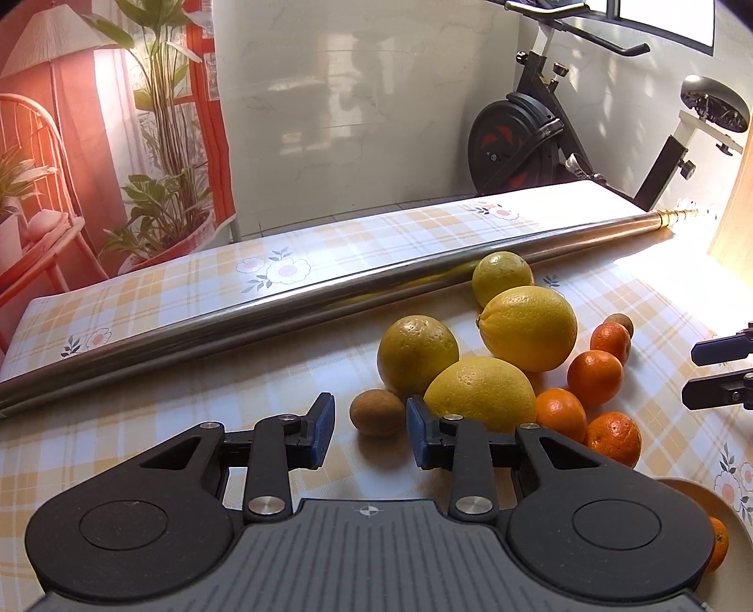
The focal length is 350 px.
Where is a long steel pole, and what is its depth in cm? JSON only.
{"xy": [228, 328], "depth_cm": 21.6}
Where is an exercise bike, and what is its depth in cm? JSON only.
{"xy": [521, 139], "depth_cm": 104.8}
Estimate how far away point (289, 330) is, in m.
0.232
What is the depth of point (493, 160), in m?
1.217
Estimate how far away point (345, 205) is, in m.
1.405
